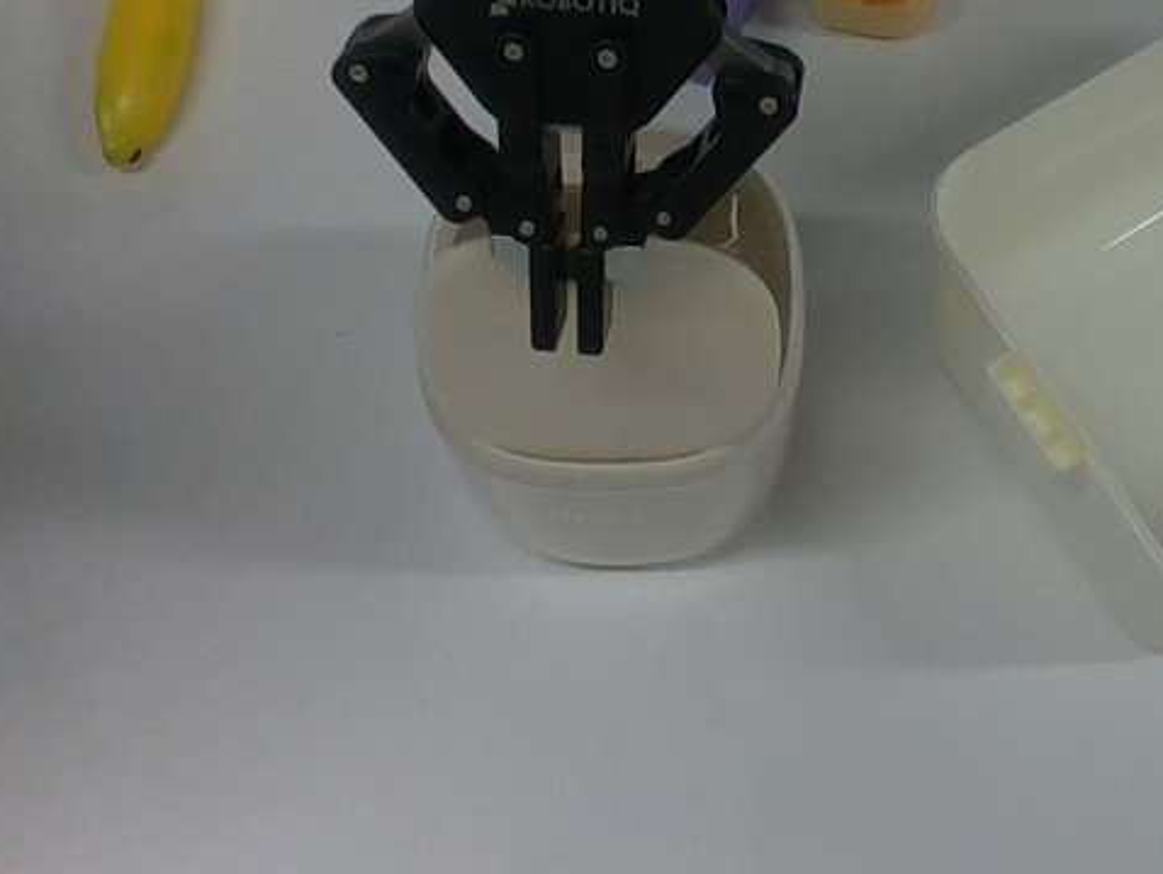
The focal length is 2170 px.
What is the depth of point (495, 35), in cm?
58.3
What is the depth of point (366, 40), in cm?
59.5
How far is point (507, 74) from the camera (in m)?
0.579
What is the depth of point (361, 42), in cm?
59.5
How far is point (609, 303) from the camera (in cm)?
62.6
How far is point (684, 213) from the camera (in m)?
0.604
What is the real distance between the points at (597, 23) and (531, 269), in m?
0.081
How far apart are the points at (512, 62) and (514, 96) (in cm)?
1.2
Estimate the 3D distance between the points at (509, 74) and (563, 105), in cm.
2.0
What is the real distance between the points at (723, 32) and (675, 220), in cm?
5.6
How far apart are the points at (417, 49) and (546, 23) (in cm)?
4.0
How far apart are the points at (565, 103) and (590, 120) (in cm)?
1.0
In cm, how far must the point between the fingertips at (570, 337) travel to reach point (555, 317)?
0.8
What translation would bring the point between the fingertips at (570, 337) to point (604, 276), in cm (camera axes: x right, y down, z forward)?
1.2, -1.9, -1.9
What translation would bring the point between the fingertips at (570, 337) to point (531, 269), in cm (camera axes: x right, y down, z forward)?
-0.9, -2.1, -2.3
